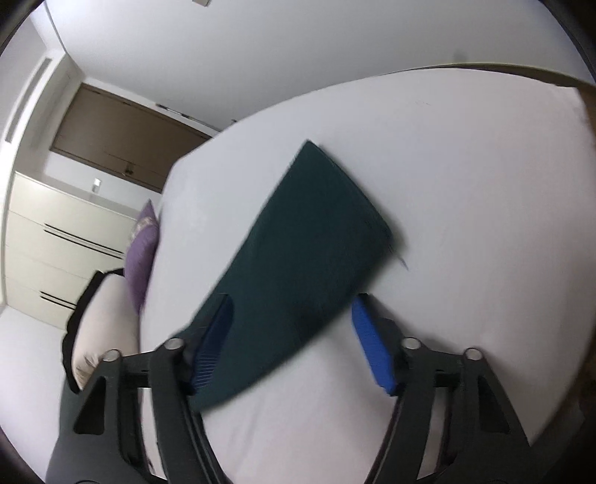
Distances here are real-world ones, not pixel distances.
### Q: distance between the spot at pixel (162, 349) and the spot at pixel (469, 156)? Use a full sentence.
The vector from the spot at pixel (162, 349) to the spot at pixel (469, 156) has a length of 7.4 in.

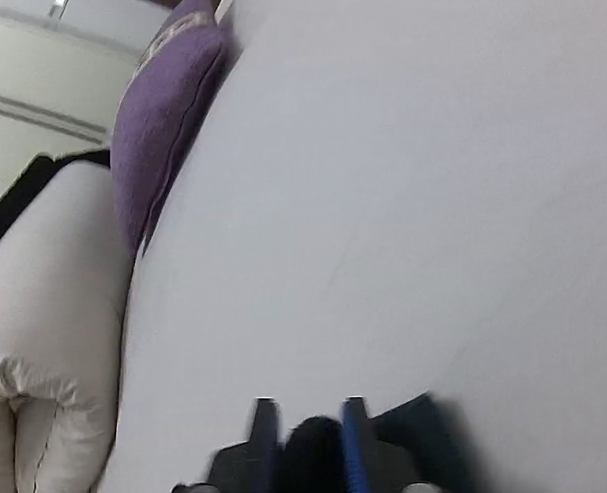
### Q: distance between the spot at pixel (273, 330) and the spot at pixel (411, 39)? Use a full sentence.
The vector from the spot at pixel (273, 330) to the spot at pixel (411, 39) has a length of 7.4 in.

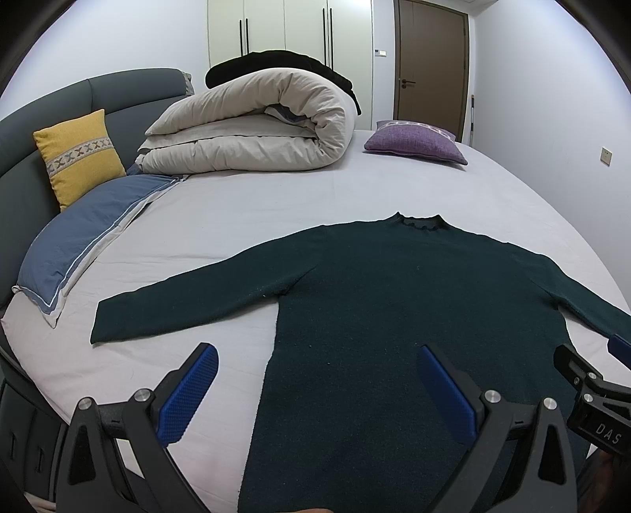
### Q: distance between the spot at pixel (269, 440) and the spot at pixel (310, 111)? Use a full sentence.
The vector from the spot at pixel (269, 440) to the spot at pixel (310, 111) has a length of 28.6 in.

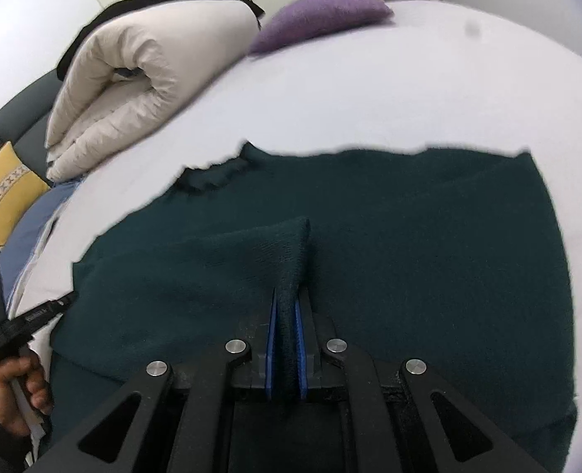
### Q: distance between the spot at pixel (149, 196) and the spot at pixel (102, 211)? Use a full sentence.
The vector from the spot at pixel (149, 196) to the spot at pixel (102, 211) has a length of 6.2 in.

